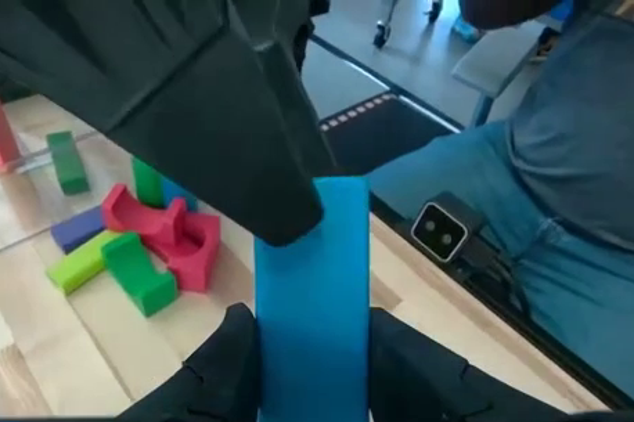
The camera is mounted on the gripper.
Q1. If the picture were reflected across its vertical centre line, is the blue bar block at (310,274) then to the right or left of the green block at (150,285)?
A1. left

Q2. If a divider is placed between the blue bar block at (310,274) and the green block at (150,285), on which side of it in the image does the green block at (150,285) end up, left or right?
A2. left

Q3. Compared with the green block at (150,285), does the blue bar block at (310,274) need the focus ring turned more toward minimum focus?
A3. yes

